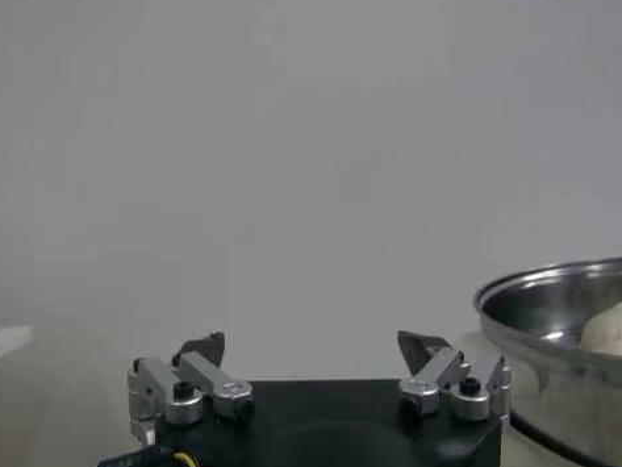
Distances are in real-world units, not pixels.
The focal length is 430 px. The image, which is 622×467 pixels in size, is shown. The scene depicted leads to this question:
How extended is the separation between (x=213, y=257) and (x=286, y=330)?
15.8 cm

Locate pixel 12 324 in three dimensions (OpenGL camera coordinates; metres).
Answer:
(-0.478, -0.145, -0.662)

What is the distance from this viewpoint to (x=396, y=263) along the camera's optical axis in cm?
65.0

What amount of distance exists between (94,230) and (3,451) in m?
0.407

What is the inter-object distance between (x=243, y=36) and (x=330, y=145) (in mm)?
201

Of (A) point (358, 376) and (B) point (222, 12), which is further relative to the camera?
(A) point (358, 376)

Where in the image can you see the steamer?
(576, 347)

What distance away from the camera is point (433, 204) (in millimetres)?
642

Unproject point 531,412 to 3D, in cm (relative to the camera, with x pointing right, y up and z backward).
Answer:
(14.5, -11.8, -28.9)

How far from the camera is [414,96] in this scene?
24.71 inches

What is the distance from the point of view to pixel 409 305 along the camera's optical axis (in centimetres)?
65.7

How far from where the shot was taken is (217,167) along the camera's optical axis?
0.639 metres

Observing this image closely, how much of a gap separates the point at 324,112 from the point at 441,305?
1.099 feet

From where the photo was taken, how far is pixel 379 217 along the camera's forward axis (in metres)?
0.644

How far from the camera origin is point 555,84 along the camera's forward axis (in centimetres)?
62.5

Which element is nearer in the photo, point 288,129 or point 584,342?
point 584,342

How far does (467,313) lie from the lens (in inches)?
25.89
